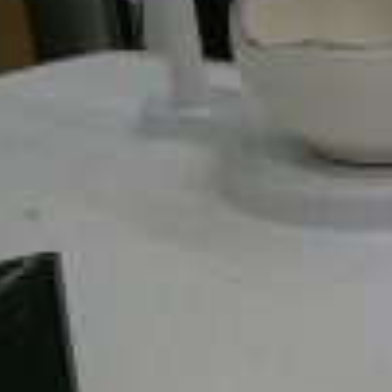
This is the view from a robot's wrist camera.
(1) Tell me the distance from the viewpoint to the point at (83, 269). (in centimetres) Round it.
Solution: 33
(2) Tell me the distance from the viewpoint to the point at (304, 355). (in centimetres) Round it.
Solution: 25
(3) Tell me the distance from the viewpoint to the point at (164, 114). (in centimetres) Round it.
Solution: 49
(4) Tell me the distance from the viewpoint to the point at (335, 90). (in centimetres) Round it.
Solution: 33
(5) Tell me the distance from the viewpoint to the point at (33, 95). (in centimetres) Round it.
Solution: 64
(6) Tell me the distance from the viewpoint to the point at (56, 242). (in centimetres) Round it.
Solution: 36
